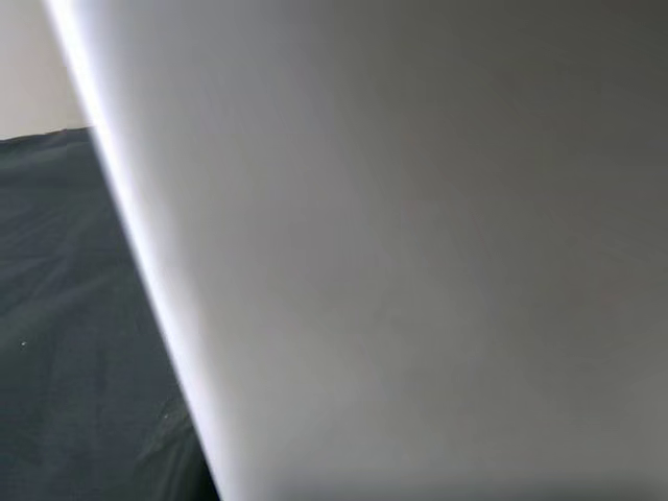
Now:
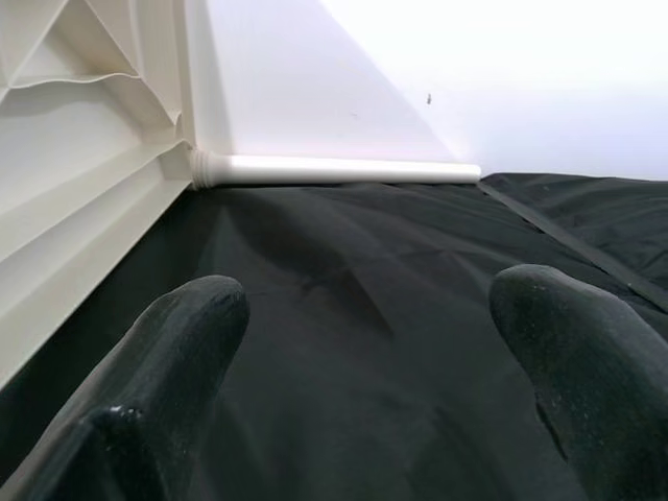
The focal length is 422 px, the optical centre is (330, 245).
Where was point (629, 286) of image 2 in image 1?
out of view
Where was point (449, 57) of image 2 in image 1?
out of view
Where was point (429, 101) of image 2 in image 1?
out of view
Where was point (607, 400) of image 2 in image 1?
on the gripper
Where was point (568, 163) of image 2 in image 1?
out of view
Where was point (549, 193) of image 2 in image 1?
out of view
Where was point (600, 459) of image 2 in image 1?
on the gripper
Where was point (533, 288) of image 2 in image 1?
on the gripper
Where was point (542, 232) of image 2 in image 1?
out of view
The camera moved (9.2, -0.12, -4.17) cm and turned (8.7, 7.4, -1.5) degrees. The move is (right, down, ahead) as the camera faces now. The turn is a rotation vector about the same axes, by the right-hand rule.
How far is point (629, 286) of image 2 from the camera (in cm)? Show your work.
Match in image 1: out of view, so can't triangulate
Estimated depth ≈ 28.5 cm
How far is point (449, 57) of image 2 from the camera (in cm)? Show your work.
Match in image 1: out of view, so can't triangulate
Estimated depth ≈ 55.4 cm
